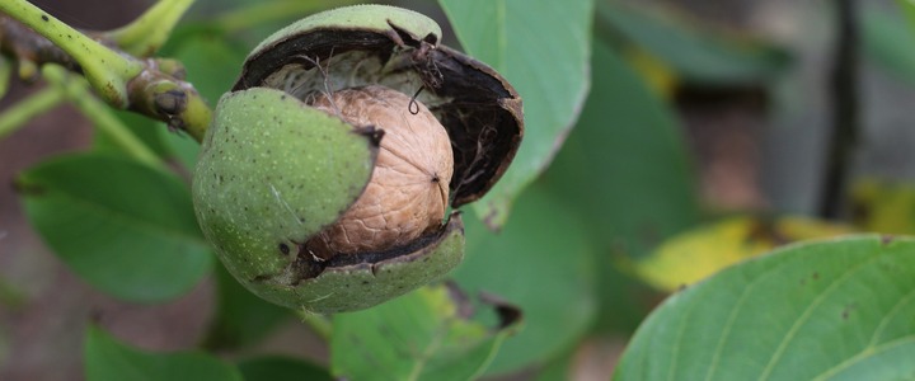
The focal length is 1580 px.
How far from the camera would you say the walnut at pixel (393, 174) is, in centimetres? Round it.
31
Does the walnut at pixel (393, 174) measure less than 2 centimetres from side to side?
No
